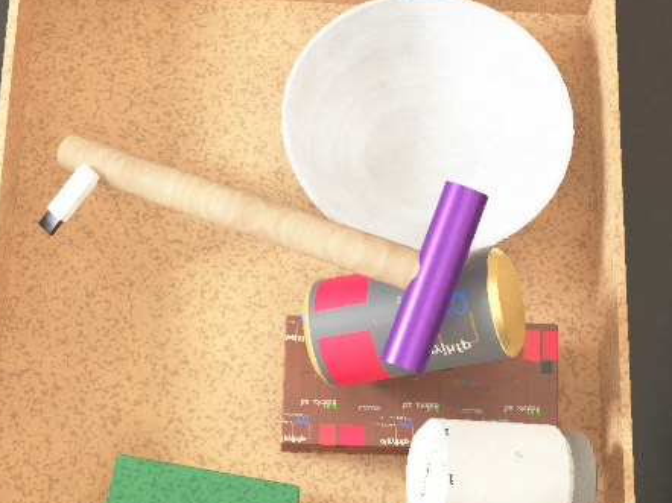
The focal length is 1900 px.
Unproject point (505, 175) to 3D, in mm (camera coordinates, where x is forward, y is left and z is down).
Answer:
(1285, -115, -52)

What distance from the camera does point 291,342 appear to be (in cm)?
119.2

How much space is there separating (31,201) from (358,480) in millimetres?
289

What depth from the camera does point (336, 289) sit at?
113.8 cm

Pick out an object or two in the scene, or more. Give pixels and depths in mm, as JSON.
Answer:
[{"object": "plug", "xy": [69, 199], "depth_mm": 1206}, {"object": "hammer", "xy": [313, 236], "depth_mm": 1127}, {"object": "bowl", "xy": [426, 117], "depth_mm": 1306}]

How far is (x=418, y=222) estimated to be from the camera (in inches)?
50.12

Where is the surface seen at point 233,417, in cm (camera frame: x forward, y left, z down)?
(122.1, 6.6, 10.6)

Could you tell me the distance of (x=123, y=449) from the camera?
47.65 inches

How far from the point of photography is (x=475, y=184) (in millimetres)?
1287

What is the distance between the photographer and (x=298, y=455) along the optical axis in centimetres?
121.3

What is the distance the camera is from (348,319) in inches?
44.27

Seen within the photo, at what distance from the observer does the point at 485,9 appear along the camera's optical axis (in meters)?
1.277
